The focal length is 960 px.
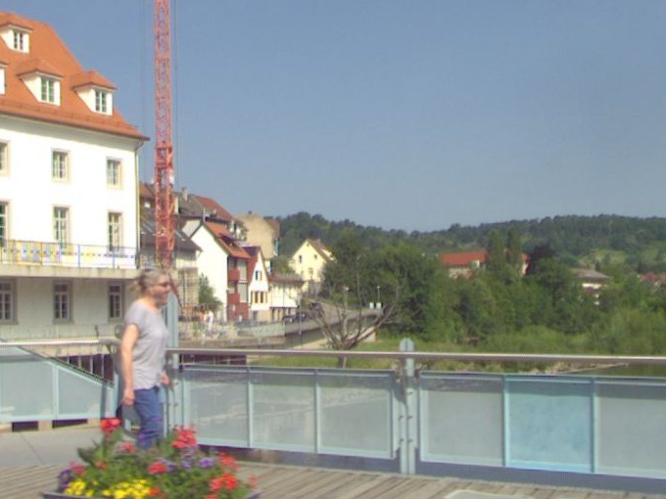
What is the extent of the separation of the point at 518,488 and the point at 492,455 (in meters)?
0.36

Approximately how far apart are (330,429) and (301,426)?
28cm

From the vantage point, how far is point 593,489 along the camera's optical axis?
754cm

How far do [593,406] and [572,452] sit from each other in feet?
1.24

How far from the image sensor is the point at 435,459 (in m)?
8.03

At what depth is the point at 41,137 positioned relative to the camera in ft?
149

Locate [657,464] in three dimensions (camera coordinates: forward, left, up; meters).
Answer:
(7.44, -2.35, -1.54)

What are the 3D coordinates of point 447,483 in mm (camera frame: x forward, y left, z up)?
(7686, -873, -1783)

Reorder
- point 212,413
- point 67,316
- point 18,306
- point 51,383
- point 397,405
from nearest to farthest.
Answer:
point 397,405 < point 212,413 < point 51,383 < point 18,306 < point 67,316

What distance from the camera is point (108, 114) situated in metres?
50.8

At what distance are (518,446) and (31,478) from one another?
3916 mm

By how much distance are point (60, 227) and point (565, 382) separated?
136 feet

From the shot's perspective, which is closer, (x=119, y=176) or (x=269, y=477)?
(x=269, y=477)

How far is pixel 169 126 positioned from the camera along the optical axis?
77410 mm

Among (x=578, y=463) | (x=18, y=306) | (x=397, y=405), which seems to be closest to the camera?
(x=578, y=463)

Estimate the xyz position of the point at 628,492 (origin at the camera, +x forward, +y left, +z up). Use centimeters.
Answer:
(744, -216, -175)

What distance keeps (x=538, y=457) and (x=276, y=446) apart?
2.24 meters

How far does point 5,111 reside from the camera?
42837mm

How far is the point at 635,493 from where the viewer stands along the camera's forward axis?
7422mm

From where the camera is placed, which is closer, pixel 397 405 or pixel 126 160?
pixel 397 405

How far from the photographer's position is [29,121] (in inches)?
1760

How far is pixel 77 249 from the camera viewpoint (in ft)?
155

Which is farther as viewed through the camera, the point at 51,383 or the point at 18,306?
the point at 18,306
